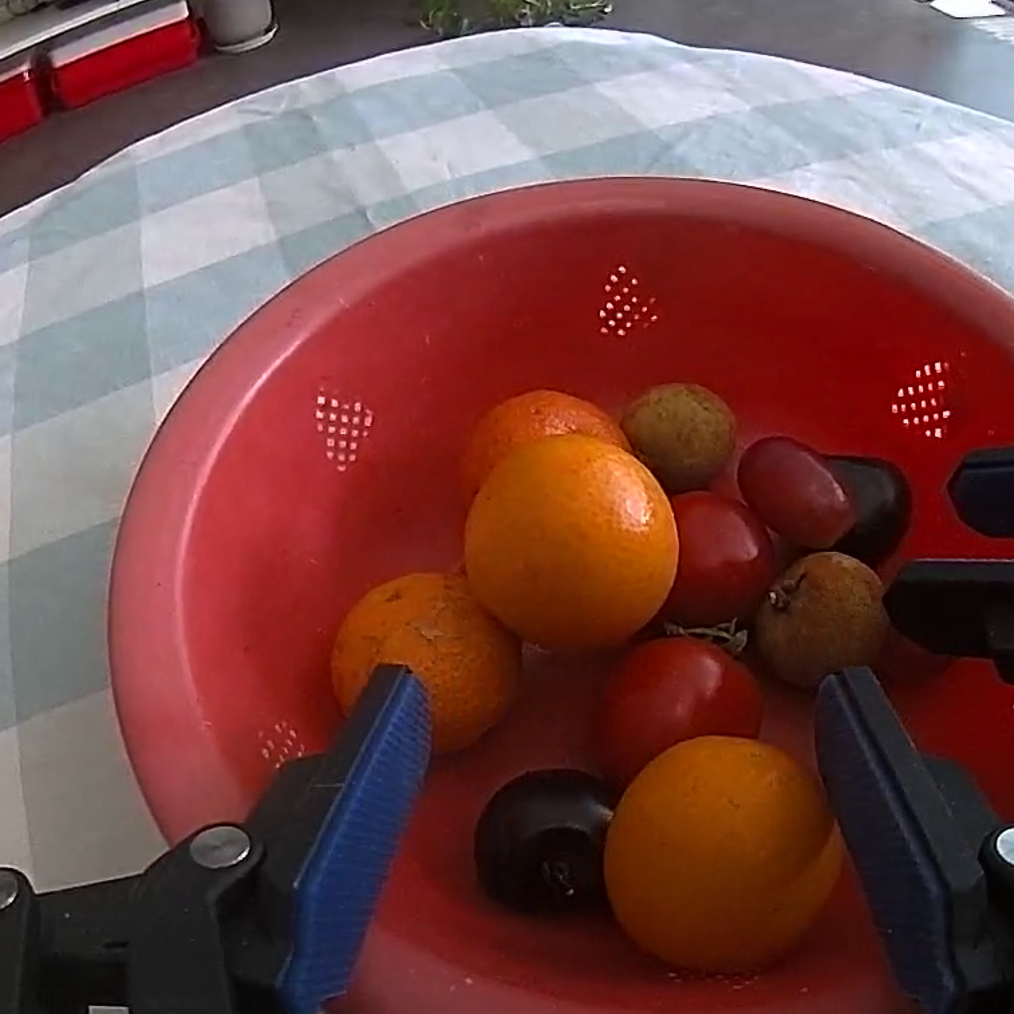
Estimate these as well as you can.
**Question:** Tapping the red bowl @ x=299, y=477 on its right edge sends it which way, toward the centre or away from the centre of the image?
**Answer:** away from the centre

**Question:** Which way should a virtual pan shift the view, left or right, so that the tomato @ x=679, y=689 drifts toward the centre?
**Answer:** right

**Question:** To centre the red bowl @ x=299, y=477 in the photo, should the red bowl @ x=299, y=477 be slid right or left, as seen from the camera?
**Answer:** right

